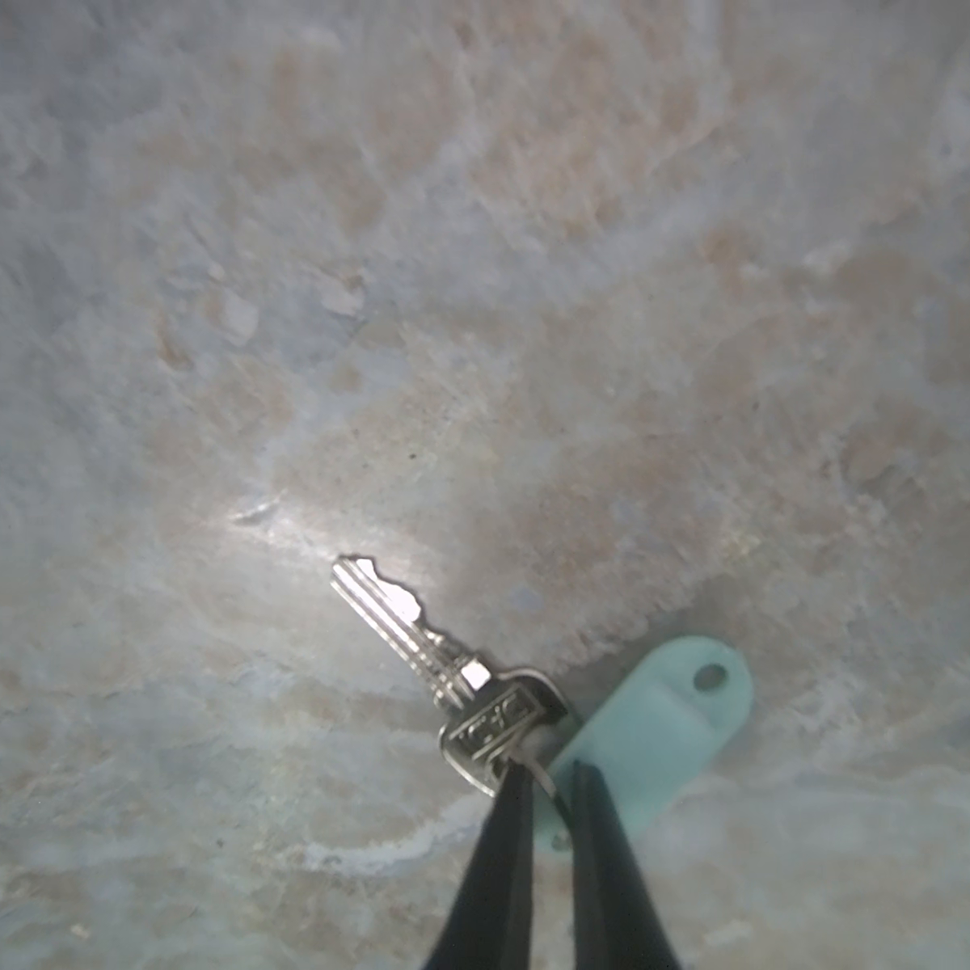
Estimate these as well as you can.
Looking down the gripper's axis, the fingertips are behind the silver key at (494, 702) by 0.9cm.
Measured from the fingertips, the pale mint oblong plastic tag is 2.4cm away.
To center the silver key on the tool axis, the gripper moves 1.3cm left and 1.1cm up.
